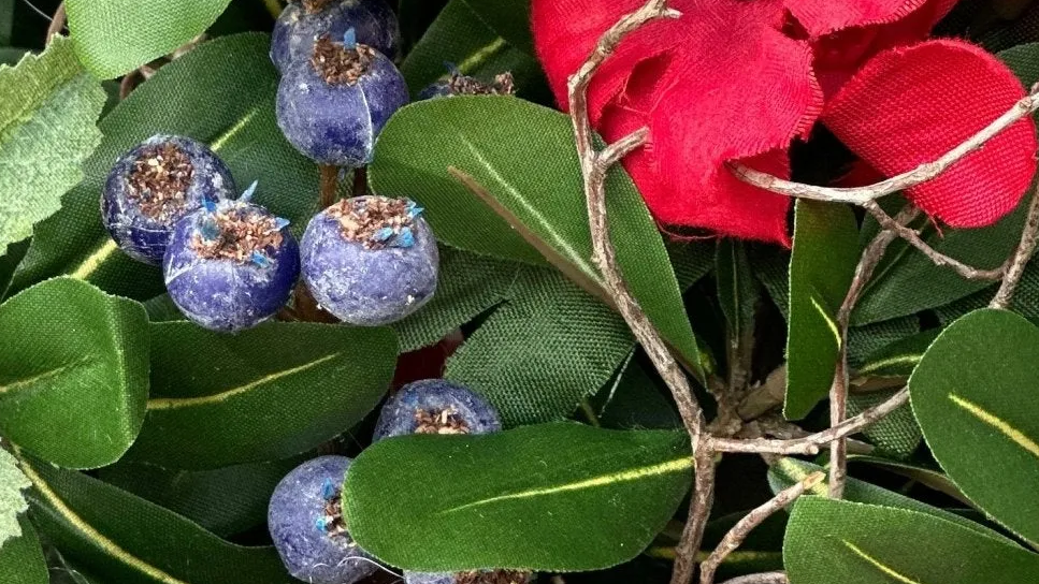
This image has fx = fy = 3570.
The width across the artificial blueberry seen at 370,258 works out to 0.014 meters.
